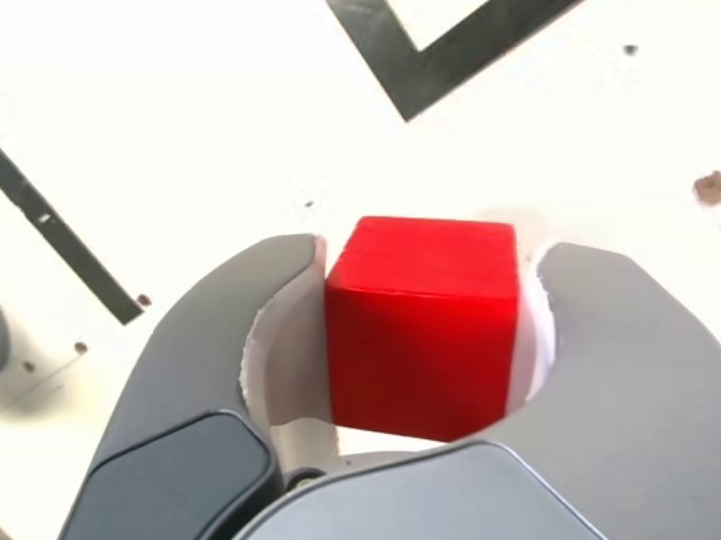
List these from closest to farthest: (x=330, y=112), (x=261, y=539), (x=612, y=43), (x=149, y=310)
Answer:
(x=261, y=539) < (x=612, y=43) < (x=330, y=112) < (x=149, y=310)

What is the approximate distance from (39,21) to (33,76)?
0.080 ft

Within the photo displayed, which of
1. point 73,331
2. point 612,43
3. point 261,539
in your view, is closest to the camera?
point 261,539

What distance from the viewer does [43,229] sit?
0.271m

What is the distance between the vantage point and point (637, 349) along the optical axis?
0.076m

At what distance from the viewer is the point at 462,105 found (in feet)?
0.653

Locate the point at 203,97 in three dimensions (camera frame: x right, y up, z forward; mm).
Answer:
(-65, 71, 220)

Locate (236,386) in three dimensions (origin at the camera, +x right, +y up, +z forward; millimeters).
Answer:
(-18, -17, 77)

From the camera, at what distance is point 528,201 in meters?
0.208

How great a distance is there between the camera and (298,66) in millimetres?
206

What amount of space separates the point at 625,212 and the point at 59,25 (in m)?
0.238

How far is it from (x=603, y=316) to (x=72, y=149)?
245 mm

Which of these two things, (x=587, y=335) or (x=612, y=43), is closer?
(x=587, y=335)

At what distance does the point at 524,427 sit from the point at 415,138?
0.520 feet

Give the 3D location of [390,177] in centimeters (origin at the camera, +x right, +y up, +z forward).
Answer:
(1.2, 3.7, 21.7)

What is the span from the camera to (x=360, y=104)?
0.207 m

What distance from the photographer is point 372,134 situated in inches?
8.30

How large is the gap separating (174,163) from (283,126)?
56 mm

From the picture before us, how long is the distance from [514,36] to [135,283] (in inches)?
8.16

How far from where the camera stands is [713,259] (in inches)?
7.97

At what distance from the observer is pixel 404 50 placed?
195 mm

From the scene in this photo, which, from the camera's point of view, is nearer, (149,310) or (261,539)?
(261,539)

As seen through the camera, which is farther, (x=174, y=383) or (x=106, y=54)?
(x=106, y=54)
